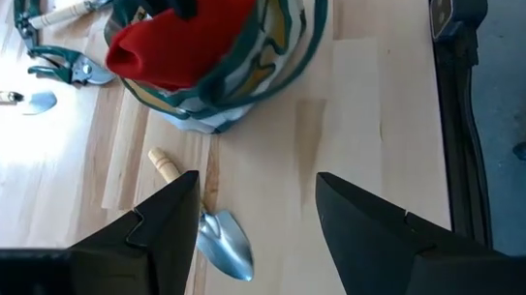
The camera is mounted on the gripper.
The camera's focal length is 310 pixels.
Query: By how much should the gripper move forward to bring its tips level with the wooden-handled trowel at x=220, y=238 (inches)? Number only.
Result: 6.5
Query: Lateral offset, tool tip to the wooden-handled trowel at x=220, y=238 (inches)? Number only. Use signs: + is right.
Result: -0.7
Query: up or down in the cam view to aim at the wooden-handled trowel at x=220, y=238
Result: down
